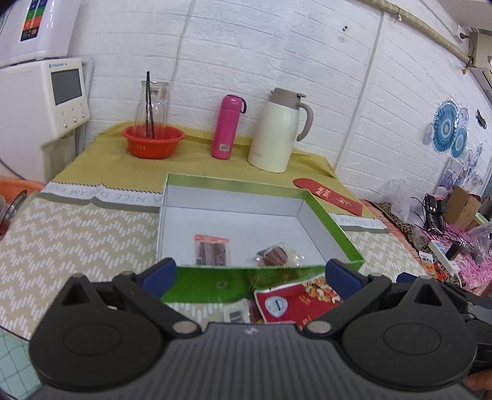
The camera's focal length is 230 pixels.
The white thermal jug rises 23.4 cm from the work surface.
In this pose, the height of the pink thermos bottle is 17.9 cm.
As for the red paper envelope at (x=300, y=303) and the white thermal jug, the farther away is the white thermal jug.
